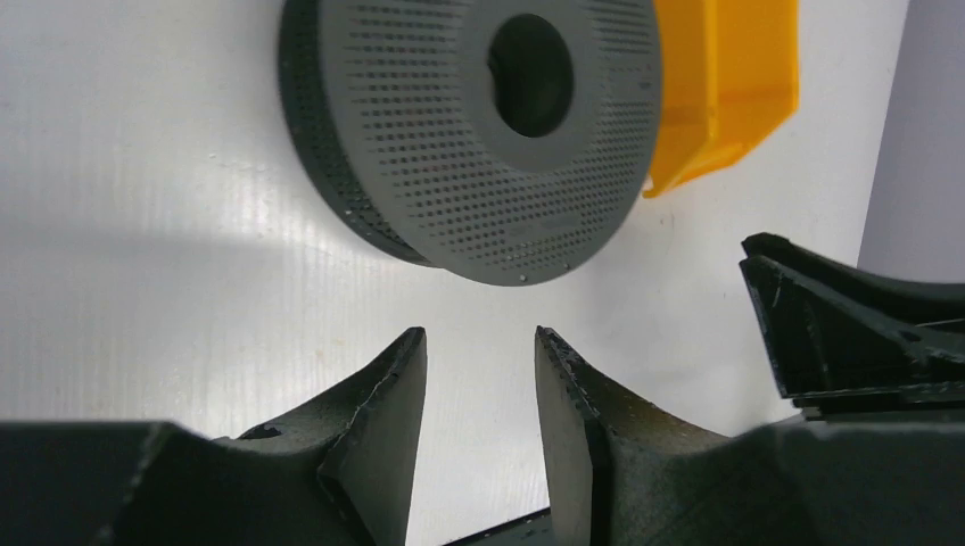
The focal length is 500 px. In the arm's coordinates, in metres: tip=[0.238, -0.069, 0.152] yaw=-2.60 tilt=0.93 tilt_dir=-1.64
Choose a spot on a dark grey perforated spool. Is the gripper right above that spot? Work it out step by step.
Dark grey perforated spool: pixel (460, 182)
Going straight down, the gripper lands at: (327, 281)
Offset right in the picture ≈ 0.037 m
Offset up in the picture ≈ 0.049 m
Picture right, in the arm's axes = (cos(yaw), sin(yaw)) = (cos(-2.60), sin(-2.60)) = (-0.857, -0.516)
Picture up, in the arm's axes = (-sin(yaw), cos(yaw)) = (0.516, -0.857)
Move = offset right * picture right + offset up * picture up = 0.037 * (-0.857, -0.516) + 0.049 * (0.516, -0.857) = (-0.006, -0.061) m
New position = tip + move = (0.238, -0.069) + (-0.006, -0.061) = (0.232, -0.130) m
Distance to move = sqrt((-0.006)^2 + (-0.061)^2) = 0.061 m
Lined up (within 0.02 m)? 0.061 >= 0.02, so no
